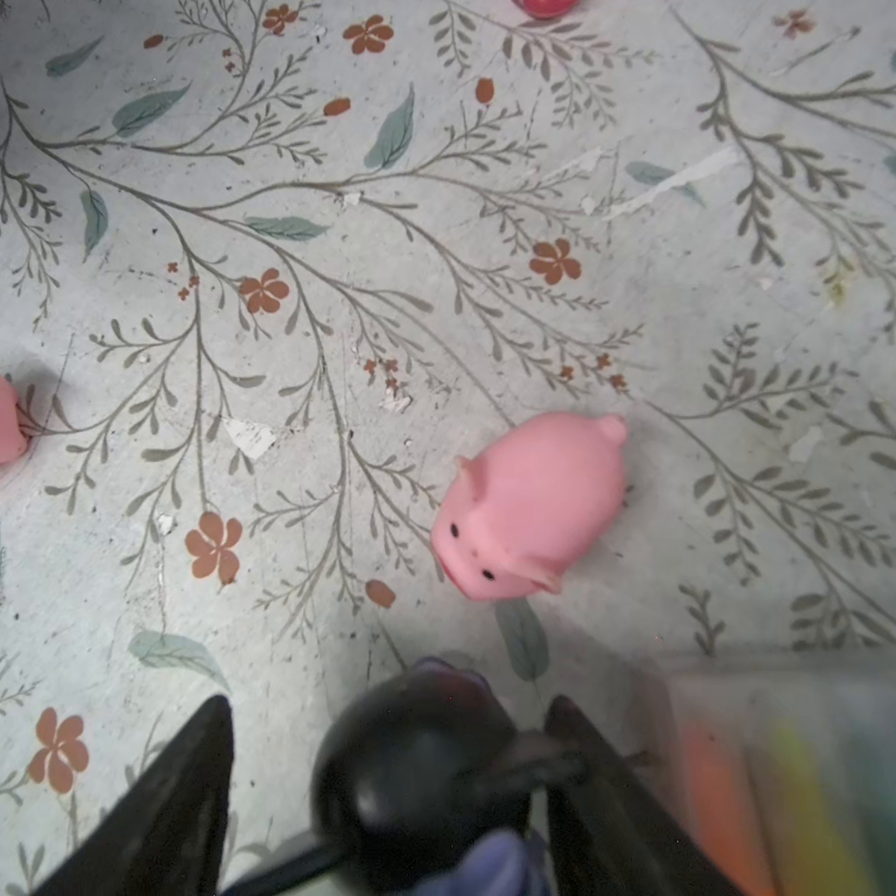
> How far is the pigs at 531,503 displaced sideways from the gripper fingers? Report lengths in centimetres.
Right by 3.1 cm
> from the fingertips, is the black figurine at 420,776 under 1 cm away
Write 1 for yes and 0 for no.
0
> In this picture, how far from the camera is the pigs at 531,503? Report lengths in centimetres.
About 10.6 cm
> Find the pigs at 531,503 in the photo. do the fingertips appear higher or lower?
Lower
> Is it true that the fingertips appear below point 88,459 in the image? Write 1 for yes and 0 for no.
1
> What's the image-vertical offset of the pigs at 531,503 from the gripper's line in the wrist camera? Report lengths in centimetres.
Up by 2.8 cm
